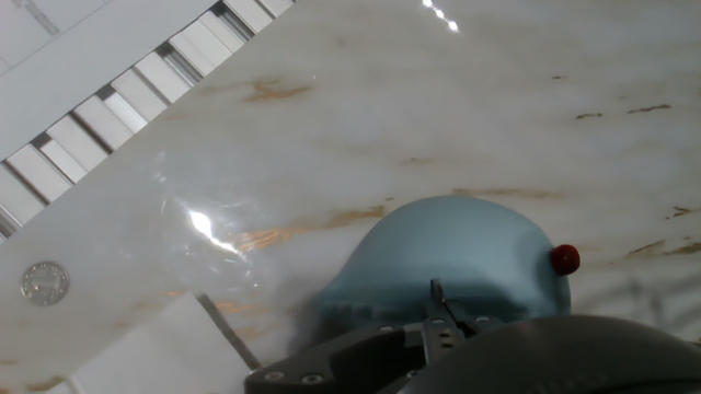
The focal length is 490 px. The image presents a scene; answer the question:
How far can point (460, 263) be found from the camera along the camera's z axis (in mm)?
225

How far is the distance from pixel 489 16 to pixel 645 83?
0.134 m

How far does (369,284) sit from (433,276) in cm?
4.0

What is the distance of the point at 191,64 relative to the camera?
1.046 feet

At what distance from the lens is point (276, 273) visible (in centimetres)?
30.9

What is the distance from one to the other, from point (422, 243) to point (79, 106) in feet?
0.734

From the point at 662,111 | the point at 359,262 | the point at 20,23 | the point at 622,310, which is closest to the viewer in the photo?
the point at 359,262

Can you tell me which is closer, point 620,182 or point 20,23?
point 20,23

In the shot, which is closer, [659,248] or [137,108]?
[137,108]

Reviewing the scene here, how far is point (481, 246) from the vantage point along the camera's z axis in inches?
8.96

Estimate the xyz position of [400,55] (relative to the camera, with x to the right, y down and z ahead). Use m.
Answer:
(0.030, -0.100, 0.345)

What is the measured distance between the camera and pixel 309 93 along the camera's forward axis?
32.9 centimetres

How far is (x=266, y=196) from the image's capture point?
315 millimetres

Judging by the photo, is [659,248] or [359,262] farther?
[659,248]

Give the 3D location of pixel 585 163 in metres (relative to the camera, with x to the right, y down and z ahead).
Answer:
(0.166, -0.026, 0.362)

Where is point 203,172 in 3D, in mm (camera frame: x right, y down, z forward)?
(-96, -17, 309)

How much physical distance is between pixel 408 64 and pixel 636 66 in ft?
0.599

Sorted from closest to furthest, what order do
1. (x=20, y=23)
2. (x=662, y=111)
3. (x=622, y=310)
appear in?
1. (x=20, y=23)
2. (x=622, y=310)
3. (x=662, y=111)

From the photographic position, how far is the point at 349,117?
33.2 centimetres

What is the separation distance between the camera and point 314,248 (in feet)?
1.037

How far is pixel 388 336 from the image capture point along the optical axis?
136 millimetres

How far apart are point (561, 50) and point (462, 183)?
0.131 metres

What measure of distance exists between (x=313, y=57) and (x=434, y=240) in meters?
0.165
